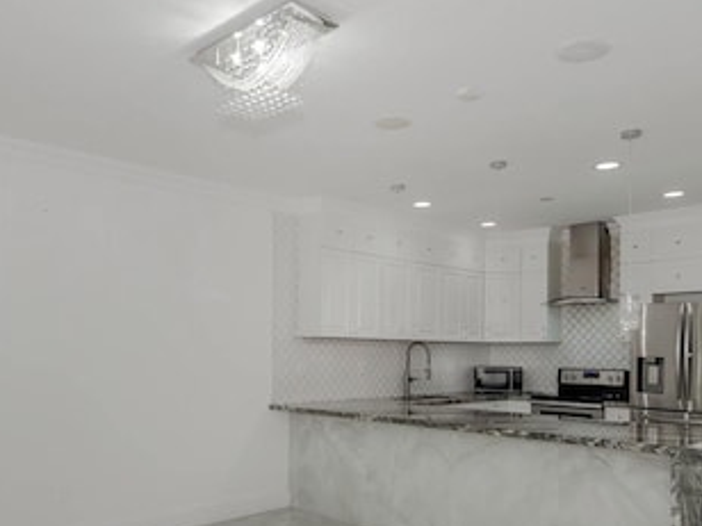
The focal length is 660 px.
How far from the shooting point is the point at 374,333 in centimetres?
615

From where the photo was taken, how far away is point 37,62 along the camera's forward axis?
322 cm

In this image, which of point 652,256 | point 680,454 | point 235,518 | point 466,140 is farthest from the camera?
point 652,256

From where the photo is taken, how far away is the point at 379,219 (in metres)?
6.36

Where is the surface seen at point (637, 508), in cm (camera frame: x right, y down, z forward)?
(159, 136, 344)

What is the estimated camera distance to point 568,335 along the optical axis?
23.0 ft

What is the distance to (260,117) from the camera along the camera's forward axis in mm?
3186

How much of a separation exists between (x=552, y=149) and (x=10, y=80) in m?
3.10

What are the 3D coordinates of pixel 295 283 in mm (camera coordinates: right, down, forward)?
(-483, 208, 5882)

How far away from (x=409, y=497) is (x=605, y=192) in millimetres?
2925

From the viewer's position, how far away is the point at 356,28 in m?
2.82

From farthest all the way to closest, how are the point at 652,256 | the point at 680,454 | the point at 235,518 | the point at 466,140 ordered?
the point at 652,256, the point at 235,518, the point at 466,140, the point at 680,454

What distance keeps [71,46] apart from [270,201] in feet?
9.18

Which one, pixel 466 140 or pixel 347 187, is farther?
pixel 347 187

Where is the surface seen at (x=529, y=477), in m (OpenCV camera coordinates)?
(1.14, 1.36, 3.98)

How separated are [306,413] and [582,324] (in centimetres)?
332

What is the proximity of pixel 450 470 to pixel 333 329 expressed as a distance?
182 centimetres

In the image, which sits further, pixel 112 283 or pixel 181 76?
pixel 112 283

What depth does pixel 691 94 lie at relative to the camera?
3412mm

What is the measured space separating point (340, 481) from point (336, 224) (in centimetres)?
225

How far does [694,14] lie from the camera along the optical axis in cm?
265

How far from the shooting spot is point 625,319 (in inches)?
168

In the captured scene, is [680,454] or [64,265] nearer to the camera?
[680,454]
